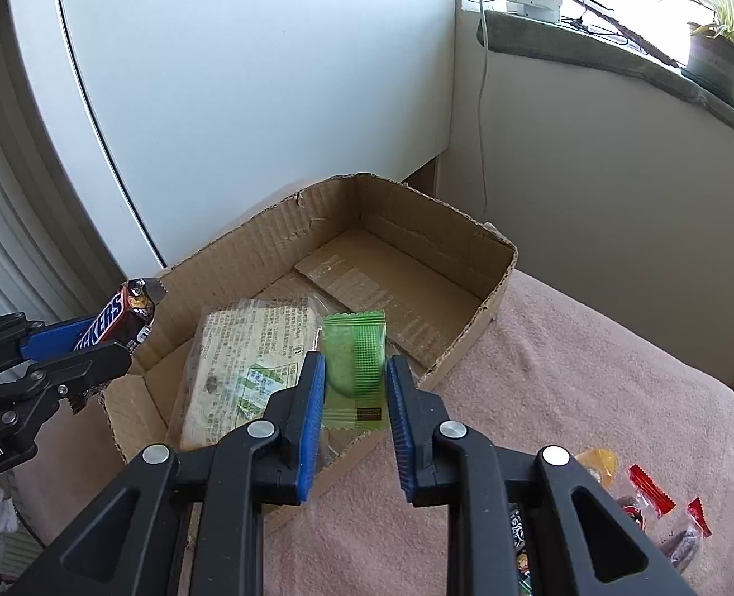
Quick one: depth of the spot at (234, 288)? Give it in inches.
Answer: 10.2
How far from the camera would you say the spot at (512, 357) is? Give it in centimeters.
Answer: 23.1
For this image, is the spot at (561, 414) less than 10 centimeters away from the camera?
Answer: no
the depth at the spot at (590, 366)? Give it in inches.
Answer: 8.7
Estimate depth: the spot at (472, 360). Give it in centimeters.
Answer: 23.3
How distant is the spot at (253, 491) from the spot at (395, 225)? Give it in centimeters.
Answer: 25.9
